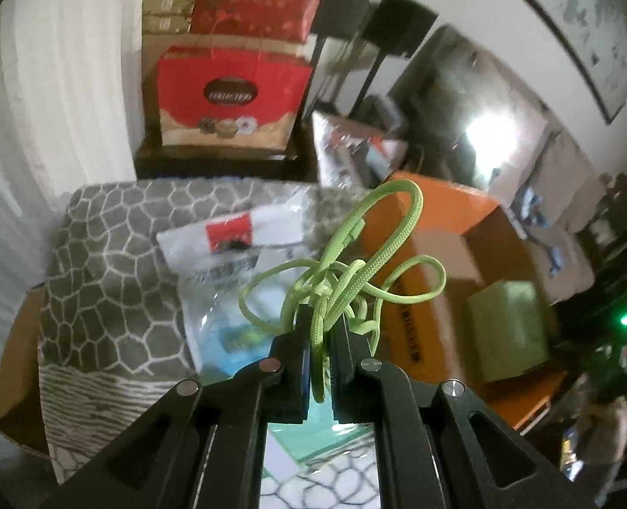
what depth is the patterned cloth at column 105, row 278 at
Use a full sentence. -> From the viewpoint of this photo, the patterned cloth at column 105, row 278 is 214 millimeters away.
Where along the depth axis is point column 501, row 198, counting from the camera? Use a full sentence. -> The camera sees point column 501, row 198 at a depth of 931 millimeters.
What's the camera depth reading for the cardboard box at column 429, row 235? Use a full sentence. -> The range from the camera to the cardboard box at column 429, row 235 is 385 millimeters.
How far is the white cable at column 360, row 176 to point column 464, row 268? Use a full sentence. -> I can't answer that: there isn't a white cable in the photo.
